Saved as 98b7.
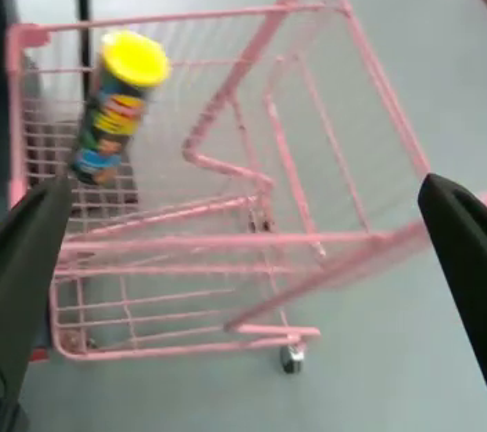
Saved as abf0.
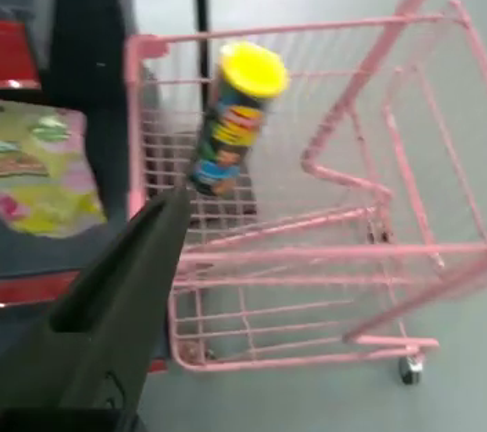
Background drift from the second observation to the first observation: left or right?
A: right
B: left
B: left
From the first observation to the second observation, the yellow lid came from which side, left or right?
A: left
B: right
A: left
